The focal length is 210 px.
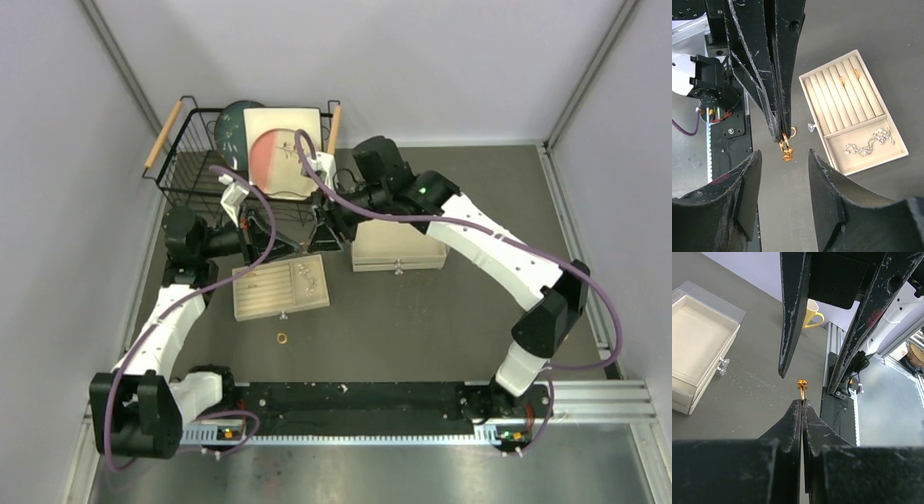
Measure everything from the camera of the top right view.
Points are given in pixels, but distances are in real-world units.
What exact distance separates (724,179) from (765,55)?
0.081 metres

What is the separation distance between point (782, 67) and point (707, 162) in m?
0.449

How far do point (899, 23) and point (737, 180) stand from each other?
0.483 m

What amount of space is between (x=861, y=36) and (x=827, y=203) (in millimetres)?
459

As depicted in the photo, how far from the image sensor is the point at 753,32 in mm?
122

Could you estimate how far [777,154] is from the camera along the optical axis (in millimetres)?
459

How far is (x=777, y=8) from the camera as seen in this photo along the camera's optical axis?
0.121 meters

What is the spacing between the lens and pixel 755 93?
0.172m

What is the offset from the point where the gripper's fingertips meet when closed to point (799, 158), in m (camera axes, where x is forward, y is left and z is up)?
(0.292, -0.012, -0.049)

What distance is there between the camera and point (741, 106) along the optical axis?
1.660 ft

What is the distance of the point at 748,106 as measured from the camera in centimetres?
51.0

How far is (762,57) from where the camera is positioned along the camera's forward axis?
131mm

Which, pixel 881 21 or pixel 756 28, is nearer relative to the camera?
pixel 756 28

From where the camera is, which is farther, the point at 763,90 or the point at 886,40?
the point at 886,40

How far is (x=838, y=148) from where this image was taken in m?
0.416

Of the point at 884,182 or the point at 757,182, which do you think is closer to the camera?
the point at 757,182

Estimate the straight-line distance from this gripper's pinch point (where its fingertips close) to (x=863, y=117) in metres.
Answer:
0.292

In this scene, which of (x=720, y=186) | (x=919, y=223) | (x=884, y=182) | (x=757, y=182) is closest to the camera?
(x=919, y=223)

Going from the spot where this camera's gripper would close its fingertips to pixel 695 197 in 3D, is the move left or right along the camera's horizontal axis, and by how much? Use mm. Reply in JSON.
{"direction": "left", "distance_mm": 25}

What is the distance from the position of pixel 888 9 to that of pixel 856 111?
241 millimetres

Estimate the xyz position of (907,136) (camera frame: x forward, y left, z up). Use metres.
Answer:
(0.386, -0.202, -0.020)

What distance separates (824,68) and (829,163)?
20.1 cm

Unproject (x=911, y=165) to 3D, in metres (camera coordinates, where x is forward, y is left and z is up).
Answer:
(0.374, -0.204, -0.071)

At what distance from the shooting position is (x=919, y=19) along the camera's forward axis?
42.5cm

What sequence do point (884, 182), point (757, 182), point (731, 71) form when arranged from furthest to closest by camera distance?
1. point (731, 71)
2. point (884, 182)
3. point (757, 182)

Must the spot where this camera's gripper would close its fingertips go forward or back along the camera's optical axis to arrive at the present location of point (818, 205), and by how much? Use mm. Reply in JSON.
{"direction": "back", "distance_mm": 53}

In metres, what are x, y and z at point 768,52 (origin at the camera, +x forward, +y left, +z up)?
(0.132, 0.019, 0.047)
